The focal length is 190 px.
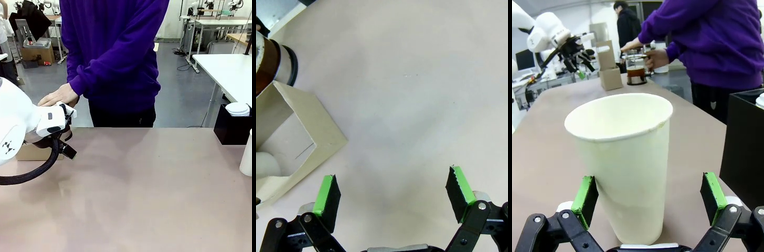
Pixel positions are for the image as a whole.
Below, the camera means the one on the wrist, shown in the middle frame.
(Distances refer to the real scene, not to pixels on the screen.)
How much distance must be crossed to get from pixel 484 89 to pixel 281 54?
288mm

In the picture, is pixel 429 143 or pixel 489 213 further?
pixel 429 143

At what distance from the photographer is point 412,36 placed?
0.806ft

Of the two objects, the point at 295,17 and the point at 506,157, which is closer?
the point at 506,157

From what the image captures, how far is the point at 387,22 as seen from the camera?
0.252 m

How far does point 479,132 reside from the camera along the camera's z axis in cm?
22.5

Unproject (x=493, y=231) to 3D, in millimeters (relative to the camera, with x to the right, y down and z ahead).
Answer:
(62, 59, 81)

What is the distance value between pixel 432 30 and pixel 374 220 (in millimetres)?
276

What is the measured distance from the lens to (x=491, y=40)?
9.00 inches

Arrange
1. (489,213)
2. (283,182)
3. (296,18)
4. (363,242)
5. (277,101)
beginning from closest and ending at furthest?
(489,213), (283,182), (277,101), (363,242), (296,18)

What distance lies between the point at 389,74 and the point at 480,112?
0.426 ft

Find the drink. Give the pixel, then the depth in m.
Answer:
(264, 78), 0.216 m

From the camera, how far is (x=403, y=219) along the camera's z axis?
232mm

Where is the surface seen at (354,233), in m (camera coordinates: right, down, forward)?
(-0.040, 0.152, 0.240)

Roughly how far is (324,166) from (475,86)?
0.233 m

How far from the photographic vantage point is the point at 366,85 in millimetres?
250

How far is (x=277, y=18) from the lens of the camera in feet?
4.618

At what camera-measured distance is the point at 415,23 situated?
0.808 feet

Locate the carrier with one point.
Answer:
[282, 138]
